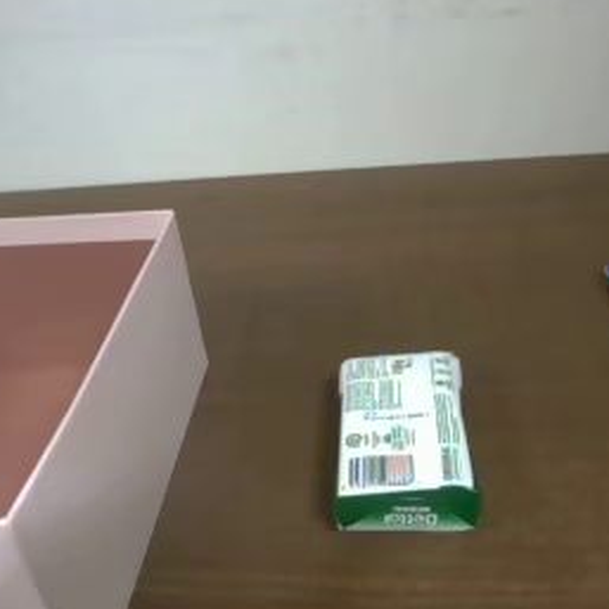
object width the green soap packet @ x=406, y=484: 5.1 centimetres.
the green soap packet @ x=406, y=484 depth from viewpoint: 29.2 centimetres.
